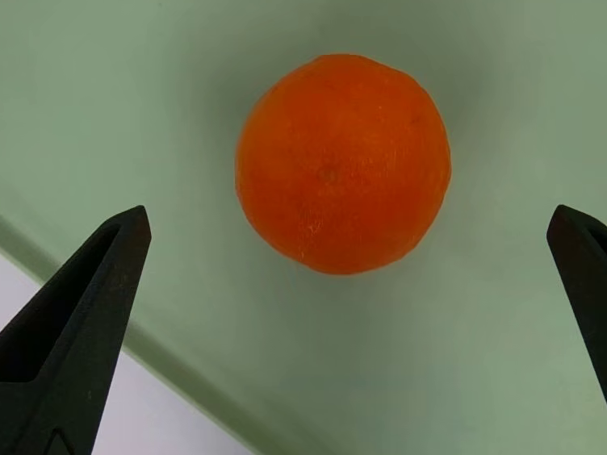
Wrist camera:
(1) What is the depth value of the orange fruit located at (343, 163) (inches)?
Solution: 6.1 in
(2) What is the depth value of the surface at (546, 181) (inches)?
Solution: 8.7 in
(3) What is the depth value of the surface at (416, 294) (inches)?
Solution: 9.0 in
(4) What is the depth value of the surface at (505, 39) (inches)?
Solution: 8.5 in
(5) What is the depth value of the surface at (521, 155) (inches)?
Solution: 8.7 in
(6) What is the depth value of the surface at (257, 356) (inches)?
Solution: 9.3 in
